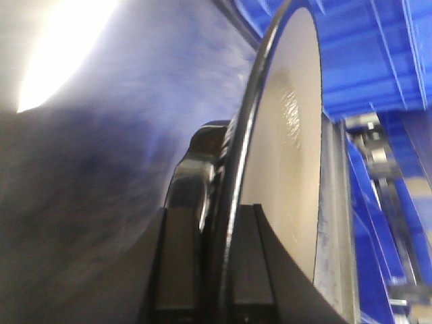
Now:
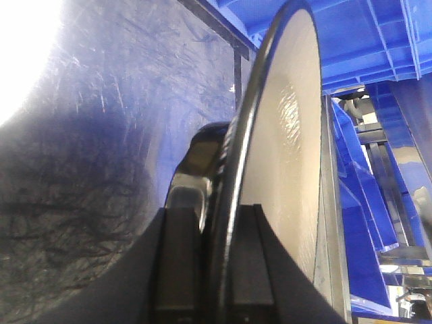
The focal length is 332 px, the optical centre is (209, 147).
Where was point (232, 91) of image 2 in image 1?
hidden
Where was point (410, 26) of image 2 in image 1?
[416, 58]
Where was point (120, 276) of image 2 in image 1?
on the gripper
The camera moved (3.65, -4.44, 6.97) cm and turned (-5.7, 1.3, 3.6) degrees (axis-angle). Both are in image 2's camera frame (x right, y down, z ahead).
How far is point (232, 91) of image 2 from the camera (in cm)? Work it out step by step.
In image 1: hidden, so can't triangulate
Depth by eye ≈ 39.7 cm
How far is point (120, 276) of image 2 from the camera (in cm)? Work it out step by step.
In image 1: it moves with the camera, so can't triangulate
Depth by eye ≈ 7.4 cm
